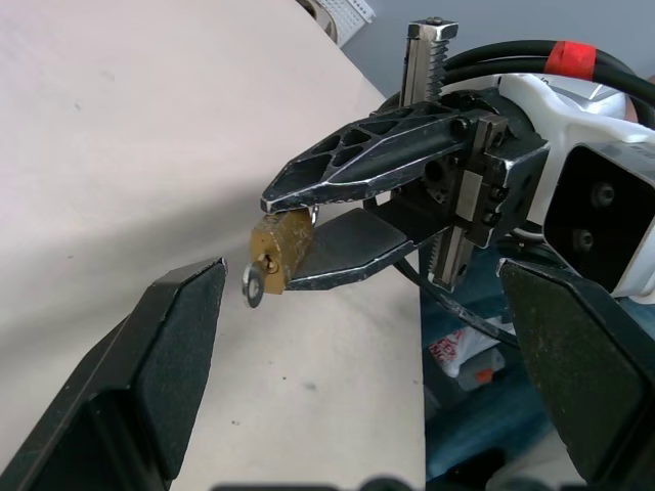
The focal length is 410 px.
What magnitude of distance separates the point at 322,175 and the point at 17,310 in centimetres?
13.0

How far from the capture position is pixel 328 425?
0.749ft

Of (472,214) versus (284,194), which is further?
(472,214)

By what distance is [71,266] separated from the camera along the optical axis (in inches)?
6.85

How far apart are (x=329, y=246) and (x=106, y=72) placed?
0.642 ft

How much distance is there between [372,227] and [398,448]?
0.176m

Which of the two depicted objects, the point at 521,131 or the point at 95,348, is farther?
the point at 521,131

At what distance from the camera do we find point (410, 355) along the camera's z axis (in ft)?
1.052

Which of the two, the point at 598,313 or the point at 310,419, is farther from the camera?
the point at 310,419

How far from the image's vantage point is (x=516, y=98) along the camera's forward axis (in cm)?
14.2

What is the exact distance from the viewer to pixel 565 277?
0.083 m

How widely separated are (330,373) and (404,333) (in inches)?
3.97

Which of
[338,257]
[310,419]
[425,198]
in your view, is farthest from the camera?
[310,419]

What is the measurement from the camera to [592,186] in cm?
12.4

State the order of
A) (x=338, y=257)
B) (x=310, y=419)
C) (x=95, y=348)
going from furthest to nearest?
(x=310, y=419)
(x=338, y=257)
(x=95, y=348)

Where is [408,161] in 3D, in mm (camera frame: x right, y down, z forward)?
(24, -26, 120)

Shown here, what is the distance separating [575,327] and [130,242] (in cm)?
19.1

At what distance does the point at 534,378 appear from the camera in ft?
0.287

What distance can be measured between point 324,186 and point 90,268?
5.11 inches

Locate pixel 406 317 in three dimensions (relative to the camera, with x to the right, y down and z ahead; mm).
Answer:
(67, 59, 345)

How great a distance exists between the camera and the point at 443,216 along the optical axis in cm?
15.1

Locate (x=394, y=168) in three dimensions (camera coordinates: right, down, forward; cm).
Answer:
(1.9, -2.3, 11.6)

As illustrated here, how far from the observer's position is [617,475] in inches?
2.56
